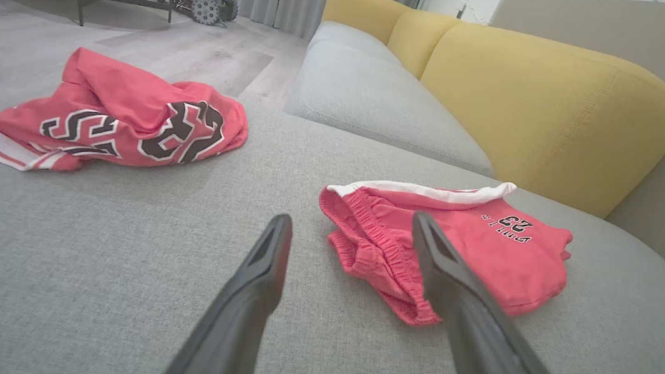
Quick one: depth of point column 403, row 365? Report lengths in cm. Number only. 20.9
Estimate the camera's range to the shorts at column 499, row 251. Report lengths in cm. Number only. 31.0
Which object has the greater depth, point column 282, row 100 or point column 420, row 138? point column 282, row 100
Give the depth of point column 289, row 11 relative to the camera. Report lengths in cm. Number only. 337.5
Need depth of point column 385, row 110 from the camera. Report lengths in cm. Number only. 76.9
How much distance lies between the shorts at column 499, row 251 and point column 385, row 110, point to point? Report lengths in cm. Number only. 53.0
